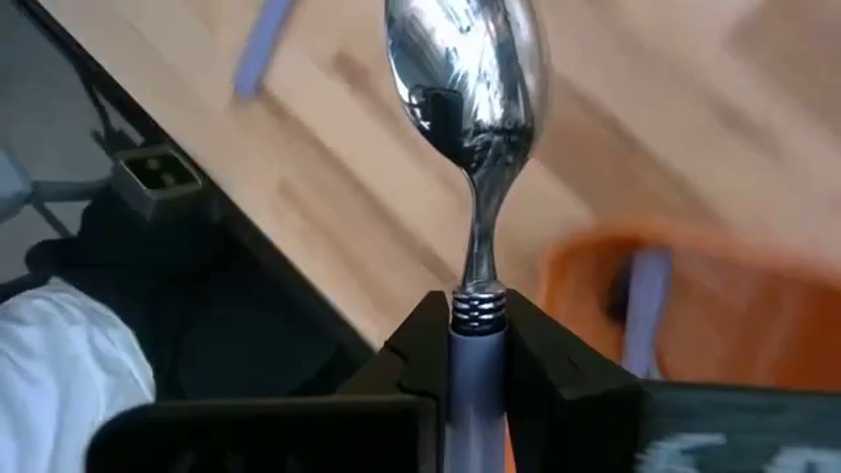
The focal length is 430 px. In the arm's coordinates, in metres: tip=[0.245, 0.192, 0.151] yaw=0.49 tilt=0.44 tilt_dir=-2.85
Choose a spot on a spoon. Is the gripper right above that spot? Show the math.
Spoon: at (465, 51)
Going straight down, the gripper lands at: (562, 200)
Offset right in the image: about -0.001 m
Offset up in the image: about 0.060 m
Image right, in the arm's axes = (cos(yaw), sin(yaw)) = (cos(0.49), sin(0.49)) = (0.882, 0.471)
Image up, in the arm's axes = (-sin(yaw), cos(yaw)) = (-0.471, 0.882)
Move = offset right * image right + offset up * image up = -0.001 * (0.882, 0.471) + 0.060 * (-0.471, 0.882) = (-0.029, 0.052) m
New position = tip + move = (0.245, 0.192) + (-0.029, 0.052) = (0.216, 0.244) m
Distance to move = sqrt((-0.029)^2 + 0.052^2) = 0.060 m
Lined up (within 0.02 m)? 0.060 >= 0.02, so no
